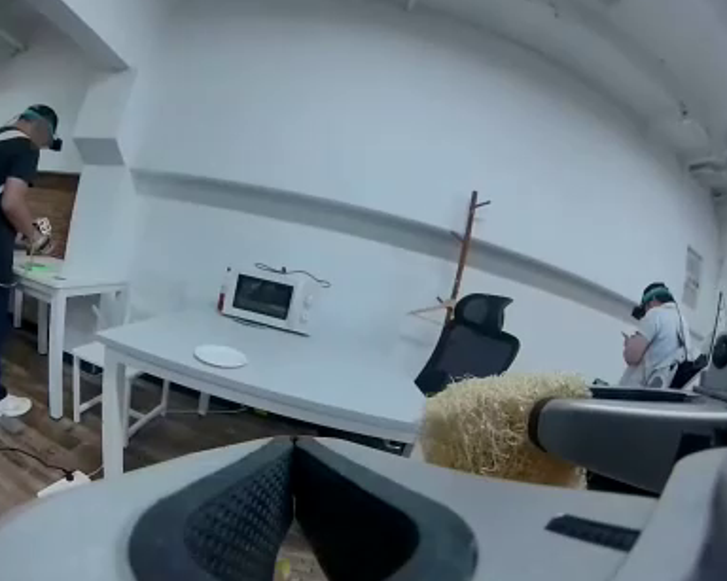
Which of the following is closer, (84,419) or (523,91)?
(84,419)

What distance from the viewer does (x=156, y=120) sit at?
1.377 m

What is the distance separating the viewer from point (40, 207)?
4.456 feet

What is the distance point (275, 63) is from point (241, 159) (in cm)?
70.5

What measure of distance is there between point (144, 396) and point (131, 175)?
1.501 m

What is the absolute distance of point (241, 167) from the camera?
149.2cm

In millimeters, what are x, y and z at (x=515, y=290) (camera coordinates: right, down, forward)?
(1036, -4, 1923)

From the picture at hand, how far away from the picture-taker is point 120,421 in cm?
62.2

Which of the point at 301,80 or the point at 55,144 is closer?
the point at 55,144

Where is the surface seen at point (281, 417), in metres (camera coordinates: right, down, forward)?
(-0.525, 0.861, 1.757)

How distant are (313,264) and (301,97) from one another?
1035 millimetres

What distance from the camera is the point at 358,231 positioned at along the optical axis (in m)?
1.751

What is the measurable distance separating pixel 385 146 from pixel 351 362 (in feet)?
4.148

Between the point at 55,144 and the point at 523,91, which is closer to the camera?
the point at 55,144

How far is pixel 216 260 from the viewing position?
1629 mm

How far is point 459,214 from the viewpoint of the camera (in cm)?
170.6

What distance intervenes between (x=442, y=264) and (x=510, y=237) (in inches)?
18.09

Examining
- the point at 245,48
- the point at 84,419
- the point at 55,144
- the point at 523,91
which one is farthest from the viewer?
the point at 523,91

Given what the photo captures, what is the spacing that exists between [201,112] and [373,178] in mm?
1157

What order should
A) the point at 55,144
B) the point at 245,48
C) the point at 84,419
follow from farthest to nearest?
the point at 245,48 → the point at 84,419 → the point at 55,144

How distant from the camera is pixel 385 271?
70.24 inches

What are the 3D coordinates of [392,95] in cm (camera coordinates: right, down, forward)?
(23.0, -119.6, 161.6)

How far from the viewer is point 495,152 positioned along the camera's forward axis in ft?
5.694
